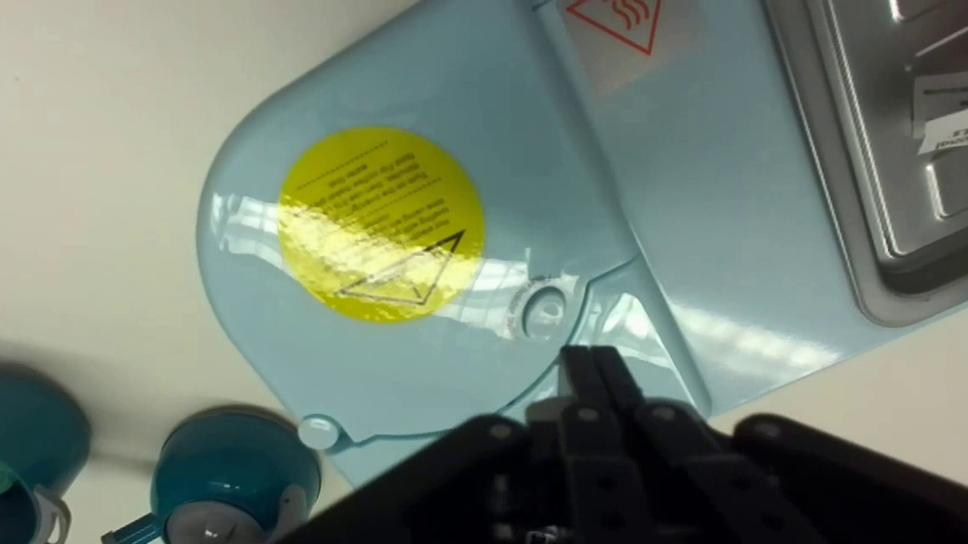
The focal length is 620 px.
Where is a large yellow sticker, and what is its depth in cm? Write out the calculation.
Location: (380, 225)
Edge pixels: (278, 224), (483, 224)
Size in pixels = 483 - 278 = 205 px
Actual size ≈ 6.4 cm
Distance = focal length * actual size / size in pixels = 620 * 6.4 / 205 = 19.4 cm
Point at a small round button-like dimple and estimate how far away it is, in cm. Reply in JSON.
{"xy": [544, 312], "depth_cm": 20.9}
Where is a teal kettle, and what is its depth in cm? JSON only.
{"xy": [236, 464], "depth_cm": 44.2}
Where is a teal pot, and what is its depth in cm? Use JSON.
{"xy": [18, 418], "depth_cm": 42.0}
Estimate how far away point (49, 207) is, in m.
0.396
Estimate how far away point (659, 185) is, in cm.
19.7
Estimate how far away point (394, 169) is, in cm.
18.7
